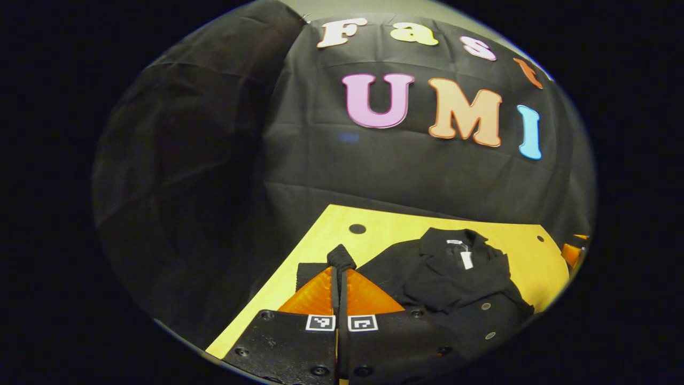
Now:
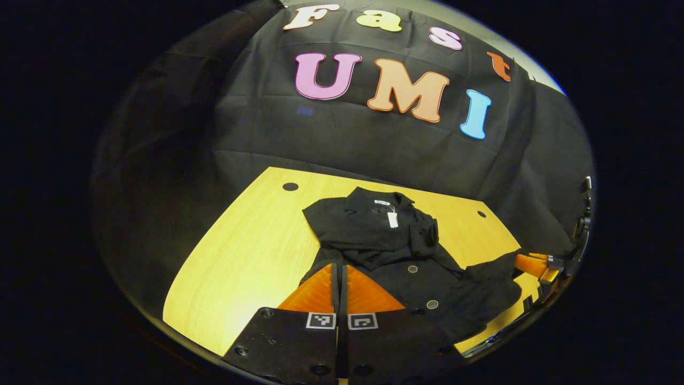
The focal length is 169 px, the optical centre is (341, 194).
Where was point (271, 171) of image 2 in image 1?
[333, 210]
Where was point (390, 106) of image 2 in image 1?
[452, 132]
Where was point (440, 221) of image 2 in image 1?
[510, 255]
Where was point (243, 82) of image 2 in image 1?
[290, 109]
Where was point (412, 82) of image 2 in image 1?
[469, 103]
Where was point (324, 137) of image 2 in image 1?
[386, 169]
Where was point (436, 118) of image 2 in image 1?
[497, 142]
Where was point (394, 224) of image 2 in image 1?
[469, 265]
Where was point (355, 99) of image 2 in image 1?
[415, 126]
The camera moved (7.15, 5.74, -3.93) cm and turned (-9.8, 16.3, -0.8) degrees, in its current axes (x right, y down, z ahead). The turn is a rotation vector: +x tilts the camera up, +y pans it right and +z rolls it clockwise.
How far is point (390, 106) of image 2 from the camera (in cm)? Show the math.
In image 1: (452, 132)
Lens distortion: too large to triangulate
Depth ≈ 59.4 cm
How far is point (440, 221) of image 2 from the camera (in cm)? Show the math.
In image 1: (510, 255)
Lens distortion: too large to triangulate
Depth ≈ 48.3 cm
